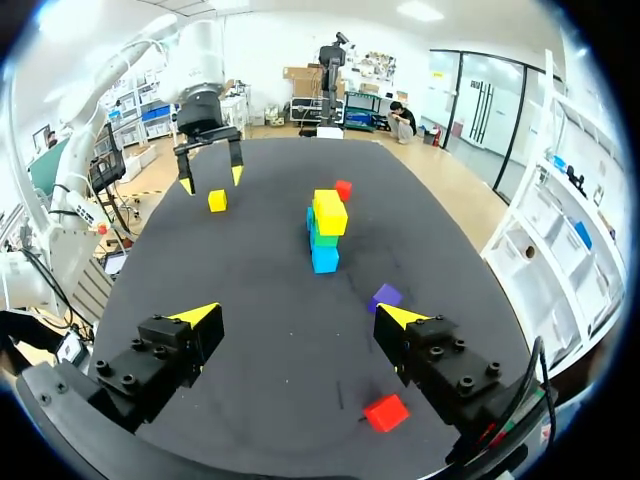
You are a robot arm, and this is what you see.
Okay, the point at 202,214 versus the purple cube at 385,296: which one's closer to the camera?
That's the purple cube at 385,296.

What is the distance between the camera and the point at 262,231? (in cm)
Roughly 34.9cm from the viewpoint.

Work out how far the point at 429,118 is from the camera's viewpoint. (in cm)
I'd say 392.7cm.

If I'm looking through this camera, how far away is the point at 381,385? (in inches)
It's about 6.9in away.

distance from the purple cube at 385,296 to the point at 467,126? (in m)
About 4.893m apart.

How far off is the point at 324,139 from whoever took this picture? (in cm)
The camera is 72.5cm from the point at 324,139.

